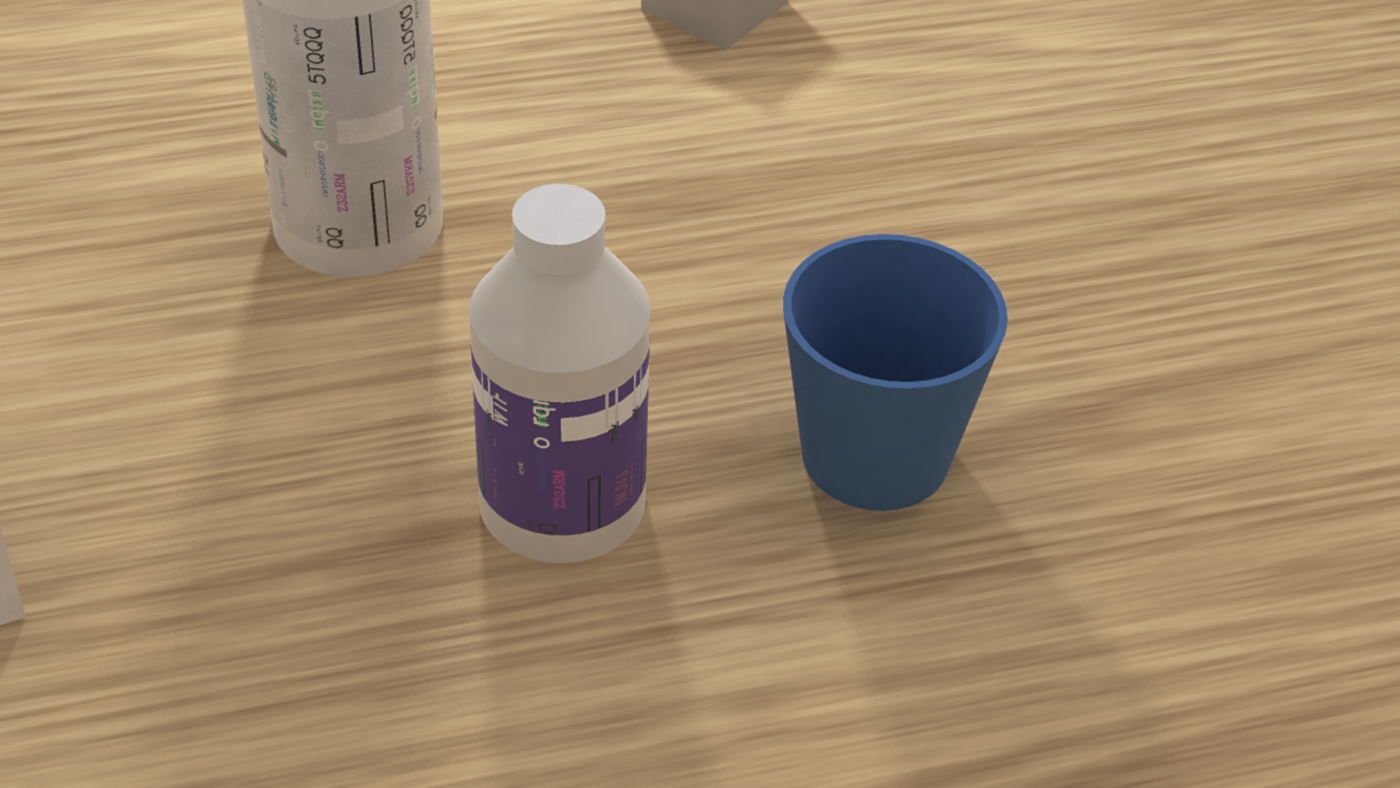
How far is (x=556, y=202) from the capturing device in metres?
0.724

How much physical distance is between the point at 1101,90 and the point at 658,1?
0.205 meters

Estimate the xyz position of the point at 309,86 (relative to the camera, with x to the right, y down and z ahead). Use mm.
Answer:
(-145, -114, 831)

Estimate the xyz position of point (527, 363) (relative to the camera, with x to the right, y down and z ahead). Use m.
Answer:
(-0.056, -0.010, 0.729)

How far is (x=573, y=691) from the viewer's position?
0.757 metres

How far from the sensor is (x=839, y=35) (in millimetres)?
1024

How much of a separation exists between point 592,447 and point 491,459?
40 millimetres

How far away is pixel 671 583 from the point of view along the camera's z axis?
792 mm

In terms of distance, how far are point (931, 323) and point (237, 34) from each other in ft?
1.223

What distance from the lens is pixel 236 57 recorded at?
0.997 m

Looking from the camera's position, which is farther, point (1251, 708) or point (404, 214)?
point (404, 214)

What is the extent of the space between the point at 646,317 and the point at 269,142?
205 millimetres

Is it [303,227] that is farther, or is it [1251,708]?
[303,227]

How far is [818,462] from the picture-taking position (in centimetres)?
81.4

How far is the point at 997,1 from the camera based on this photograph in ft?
3.437

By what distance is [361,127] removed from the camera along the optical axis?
2.774 feet

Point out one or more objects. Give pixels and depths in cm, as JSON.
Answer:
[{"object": "bottle", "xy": [560, 384], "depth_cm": 73.2}]

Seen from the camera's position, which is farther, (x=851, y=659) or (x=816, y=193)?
(x=816, y=193)
